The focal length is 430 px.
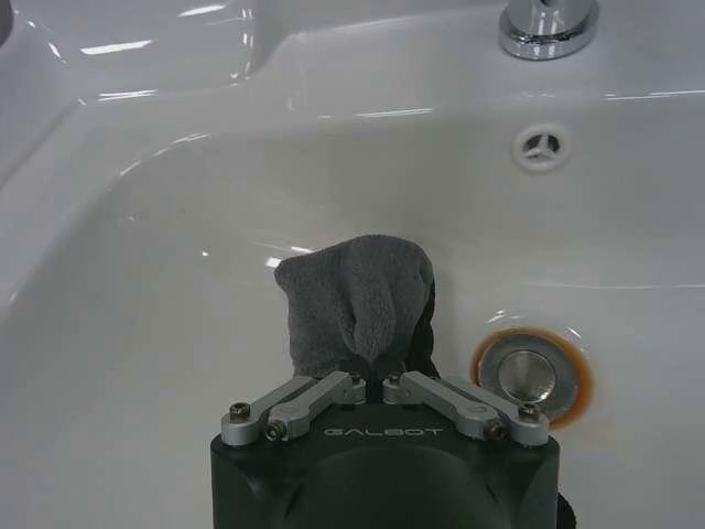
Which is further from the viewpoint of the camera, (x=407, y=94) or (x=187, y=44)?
(x=187, y=44)

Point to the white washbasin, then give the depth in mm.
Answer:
[165,331], 300 mm

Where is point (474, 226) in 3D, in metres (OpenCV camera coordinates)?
(0.081, -0.027, 0.275)

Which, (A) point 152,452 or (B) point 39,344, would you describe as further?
(A) point 152,452

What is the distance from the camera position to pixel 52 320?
258mm

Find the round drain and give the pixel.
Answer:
(530, 373)

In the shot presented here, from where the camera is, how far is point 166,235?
0.296m

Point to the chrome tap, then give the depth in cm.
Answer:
(549,24), 22.3 cm

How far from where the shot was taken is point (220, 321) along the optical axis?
1.010 ft

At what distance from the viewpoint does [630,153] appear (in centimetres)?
21.8

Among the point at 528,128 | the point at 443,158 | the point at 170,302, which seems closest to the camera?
the point at 528,128

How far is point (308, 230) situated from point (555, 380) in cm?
18.6

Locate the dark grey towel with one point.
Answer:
(359, 299)

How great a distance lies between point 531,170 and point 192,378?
0.256 metres

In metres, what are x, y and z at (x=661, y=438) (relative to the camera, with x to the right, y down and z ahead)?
(0.170, 0.092, 0.231)

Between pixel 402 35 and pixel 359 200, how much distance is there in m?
0.111

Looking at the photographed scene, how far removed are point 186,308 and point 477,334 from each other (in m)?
0.203

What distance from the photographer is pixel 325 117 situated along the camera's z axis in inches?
10.23

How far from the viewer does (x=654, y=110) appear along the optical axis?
203 mm

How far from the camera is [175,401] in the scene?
294mm

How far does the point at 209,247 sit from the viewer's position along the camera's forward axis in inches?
12.12
